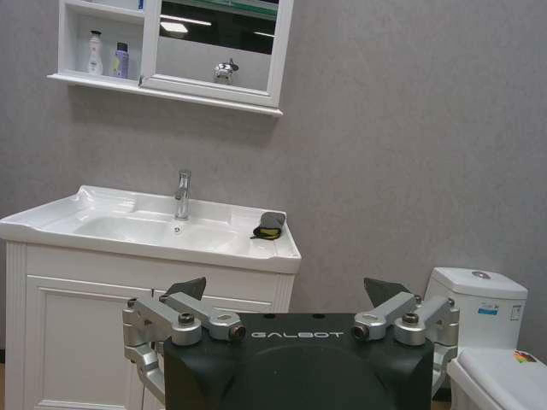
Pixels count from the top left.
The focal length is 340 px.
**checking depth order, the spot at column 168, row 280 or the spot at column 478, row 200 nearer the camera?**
spot at column 168, row 280

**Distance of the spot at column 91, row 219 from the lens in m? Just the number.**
0.947

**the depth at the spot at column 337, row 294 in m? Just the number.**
1.253

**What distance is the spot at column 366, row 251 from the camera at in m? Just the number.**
1.223

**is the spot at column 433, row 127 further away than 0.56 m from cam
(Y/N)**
Y

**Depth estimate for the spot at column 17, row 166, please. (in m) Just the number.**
1.127

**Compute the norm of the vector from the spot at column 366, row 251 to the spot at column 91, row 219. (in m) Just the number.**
0.912

